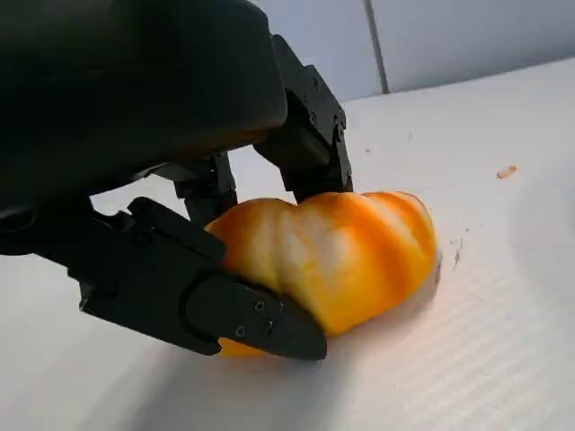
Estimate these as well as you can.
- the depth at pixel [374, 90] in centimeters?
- 43.6 centimetres.
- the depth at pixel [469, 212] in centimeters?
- 16.5 centimetres.
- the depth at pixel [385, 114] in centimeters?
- 34.6 centimetres.
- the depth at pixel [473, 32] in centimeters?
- 36.8 centimetres.
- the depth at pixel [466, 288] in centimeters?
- 12.6 centimetres.
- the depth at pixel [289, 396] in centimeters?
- 11.2 centimetres.
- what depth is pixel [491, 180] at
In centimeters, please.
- 18.1 centimetres.
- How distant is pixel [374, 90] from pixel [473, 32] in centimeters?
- 11.8 centimetres.
